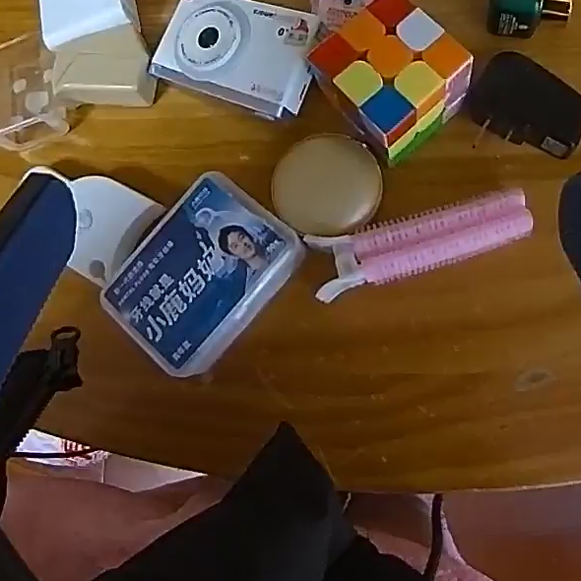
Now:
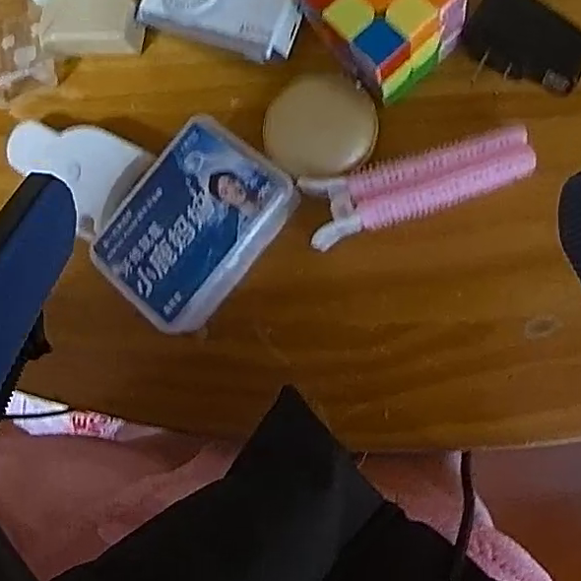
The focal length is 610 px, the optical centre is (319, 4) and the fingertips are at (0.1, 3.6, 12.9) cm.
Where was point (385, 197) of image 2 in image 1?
[388, 255]
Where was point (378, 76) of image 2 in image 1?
[385, 140]
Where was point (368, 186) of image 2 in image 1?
[372, 244]
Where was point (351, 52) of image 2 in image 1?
[358, 116]
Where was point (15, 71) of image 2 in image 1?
[27, 116]
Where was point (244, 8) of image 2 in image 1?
[256, 67]
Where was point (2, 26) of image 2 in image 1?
[14, 70]
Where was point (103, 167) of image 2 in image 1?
[114, 217]
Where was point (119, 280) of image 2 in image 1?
[129, 325]
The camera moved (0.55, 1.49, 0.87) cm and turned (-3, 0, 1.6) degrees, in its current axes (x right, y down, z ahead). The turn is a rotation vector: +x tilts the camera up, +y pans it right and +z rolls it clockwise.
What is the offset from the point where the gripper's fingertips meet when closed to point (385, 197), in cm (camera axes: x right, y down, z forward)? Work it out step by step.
Same point in image 1: (388, 255)
Lens distortion: too large to triangulate
Depth by eye ≈ 24.5 cm
Right of the camera ≈ 2.8 cm
Down from the camera ≈ 8.1 cm
Offset = (right, down, depth) - fingertips = (2.8, 8.1, 24.5) - (0.1, 3.6, 12.9) = (2.7, 4.5, 11.6) cm
If I closed now, would that point be between the fingertips? no
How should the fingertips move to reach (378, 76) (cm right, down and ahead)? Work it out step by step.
Same point in image 1: (385, 140)
Lens distortion: too large to triangulate
Depth by eye ≈ 24.7 cm
Right of the camera = (x - centre x) · depth / focal length = (378 - 319) · 24.7 / 610 = 2.4 cm
Down from the camera = (y - centre y) · depth / focal length = (76 - 4) · 24.7 / 610 = 2.9 cm
Offset = (right, down, depth) - fingertips = (2.4, 2.9, 24.7) - (0.1, 3.6, 12.9) = (2.3, -0.7, 11.8) cm
If I closed now, would that point be between the fingertips? no
